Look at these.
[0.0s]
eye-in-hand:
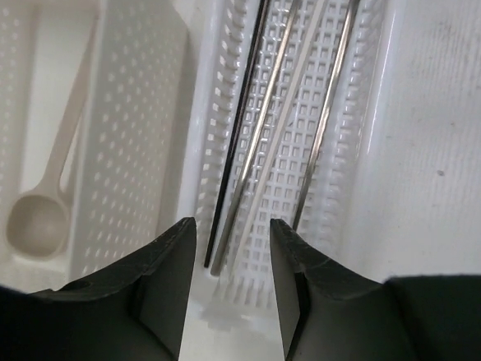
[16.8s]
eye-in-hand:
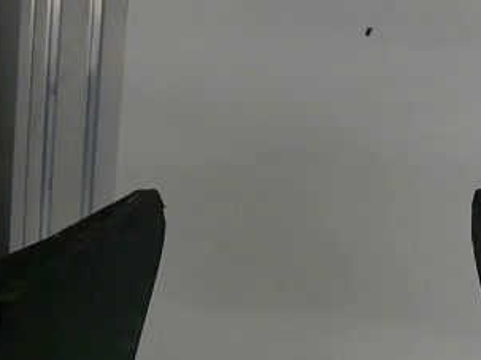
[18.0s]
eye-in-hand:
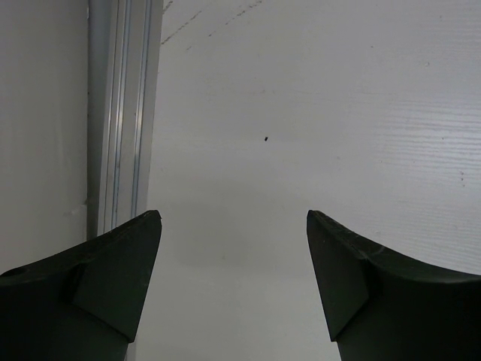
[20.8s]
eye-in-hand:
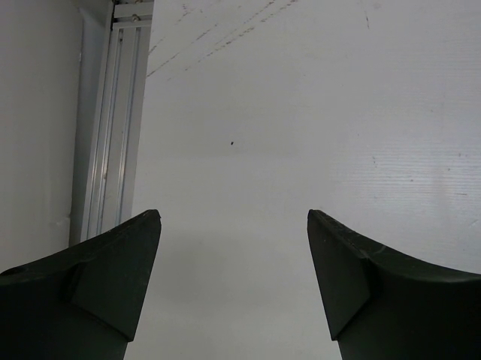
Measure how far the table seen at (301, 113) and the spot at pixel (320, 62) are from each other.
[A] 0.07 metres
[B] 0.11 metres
[A] 0.07 metres
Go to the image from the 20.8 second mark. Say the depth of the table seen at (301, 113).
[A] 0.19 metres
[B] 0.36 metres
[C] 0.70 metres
[B] 0.36 metres
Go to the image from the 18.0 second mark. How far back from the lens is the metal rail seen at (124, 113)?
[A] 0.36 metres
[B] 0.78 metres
[A] 0.36 metres
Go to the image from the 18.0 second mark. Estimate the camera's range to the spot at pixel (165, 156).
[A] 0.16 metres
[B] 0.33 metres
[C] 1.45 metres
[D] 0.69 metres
[B] 0.33 metres
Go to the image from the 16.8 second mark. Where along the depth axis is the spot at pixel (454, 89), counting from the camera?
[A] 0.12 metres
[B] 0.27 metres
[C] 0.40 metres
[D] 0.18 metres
[B] 0.27 metres
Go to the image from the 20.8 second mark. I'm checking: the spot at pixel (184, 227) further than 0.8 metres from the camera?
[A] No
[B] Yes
[A] No
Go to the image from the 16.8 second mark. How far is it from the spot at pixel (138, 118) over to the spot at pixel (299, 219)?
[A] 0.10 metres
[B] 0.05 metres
[A] 0.10 metres
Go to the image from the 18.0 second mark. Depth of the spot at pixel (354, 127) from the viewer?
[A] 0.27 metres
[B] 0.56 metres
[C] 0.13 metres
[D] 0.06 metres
[A] 0.27 metres
